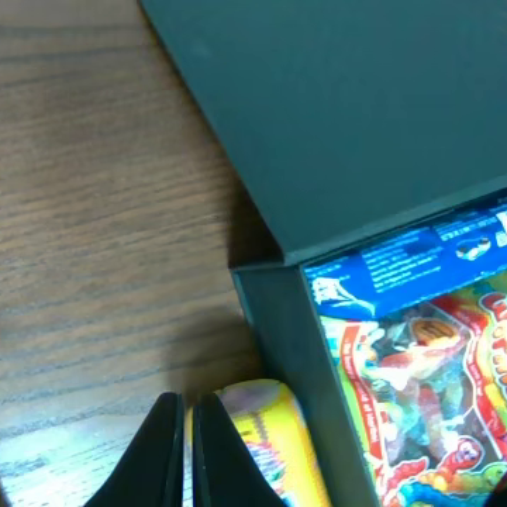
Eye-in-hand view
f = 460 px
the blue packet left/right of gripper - right
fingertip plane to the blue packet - 136 millimetres
